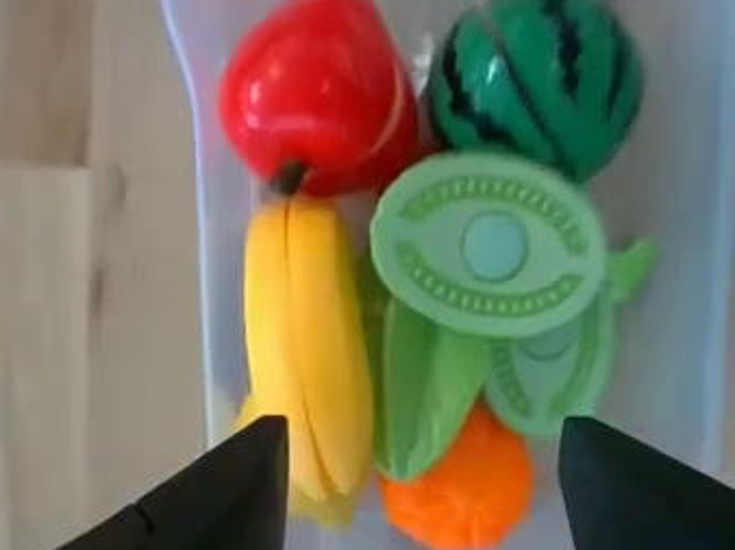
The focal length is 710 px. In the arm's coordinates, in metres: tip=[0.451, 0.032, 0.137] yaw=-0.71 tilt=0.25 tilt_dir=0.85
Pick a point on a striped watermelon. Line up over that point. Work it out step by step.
Striped watermelon: at (538, 72)
Spot straight below the gripper: (410, 366)
Error right in the picture ~ 0.034 m
Error up in the picture ~ 0.081 m
Picture right, in the arm's axes = (cos(yaw), sin(yaw)) = (cos(-0.71), sin(-0.71)) = (0.758, -0.652)
Picture up, in the arm's axes = (-sin(yaw), cos(yaw)) = (0.652, 0.758)
Move = error right * picture right + error up * picture up = 0.034 * (0.758, -0.652) + 0.081 * (0.652, 0.758) = (0.079, 0.039) m
Goal = tip + move = (0.451, 0.032) + (0.079, 0.039) = (0.530, 0.071) m
Length of the move = sqrt(0.079**2 + 0.039**2) = 0.088 m
Lined up to begin with (within 0.02 m)? 0.088 >= 0.02, so no
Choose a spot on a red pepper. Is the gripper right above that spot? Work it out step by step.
Red pepper: at (316, 85)
Spot straight below the gripper: (410, 366)
Error right in the picture ~ -0.026 m
Error up in the picture ~ 0.079 m
Picture right, in the arm's axes = (cos(yaw), sin(yaw)) = (cos(-0.71), sin(-0.71)) = (0.758, -0.652)
Picture up, in the arm's axes = (-sin(yaw), cos(yaw)) = (0.652, 0.758)
Move = error right * picture right + error up * picture up = -0.026 * (0.758, -0.652) + 0.079 * (0.652, 0.758) = (0.032, 0.077) m
Goal = tip + move = (0.451, 0.032) + (0.032, 0.077) = (0.483, 0.109) m
Length of the move = sqrt(0.032**2 + 0.077**2) = 0.083 m
Lined up (within 0.02 m)? 0.083 >= 0.02, so no
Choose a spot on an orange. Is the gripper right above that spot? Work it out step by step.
Orange: at (457, 496)
Spot straight below the gripper: (410, 366)
Error right in the picture ~ 0.016 m
Error up in the picture ~ -0.045 m
Picture right, in the arm's axes = (cos(yaw), sin(yaw)) = (cos(-0.71), sin(-0.71)) = (0.758, -0.652)
Picture up, in the arm's axes = (-sin(yaw), cos(yaw)) = (0.652, 0.758)
Move = error right * picture right + error up * picture up = 0.016 * (0.758, -0.652) + (-0.045) * (0.652, 0.758) = (-0.017, -0.045) m
Goal = tip + move = (0.451, 0.032) + (-0.017, -0.045) = (0.434, -0.013) m
Length of the move = sqrt((-0.017)**2 + (-0.045)**2) = 0.048 m
Lined up (within 0.02 m)? 0.048 >= 0.02, so no
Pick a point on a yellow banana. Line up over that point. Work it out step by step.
Yellow banana: at (307, 346)
Spot straight below the gripper: (410, 366)
Error right in the picture ~ -0.029 m
Error up in the picture ~ 0.007 m
Picture right, in the arm's axes = (cos(yaw), sin(yaw)) = (cos(-0.71), sin(-0.71)) = (0.758, -0.652)
Picture up, in the arm's axes = (-sin(yaw), cos(yaw)) = (0.652, 0.758)
Move = error right * picture right + error up * picture up = -0.029 * (0.758, -0.652) + 0.007 * (0.652, 0.758) = (-0.017, 0.024) m
Goal = tip + move = (0.451, 0.032) + (-0.017, 0.024) = (0.434, 0.056) m
Length of the move = sqrt((-0.017)**2 + 0.024**2) = 0.029 m
Lined up to begin with (within 0.02 m)? 0.029 >= 0.02, so no
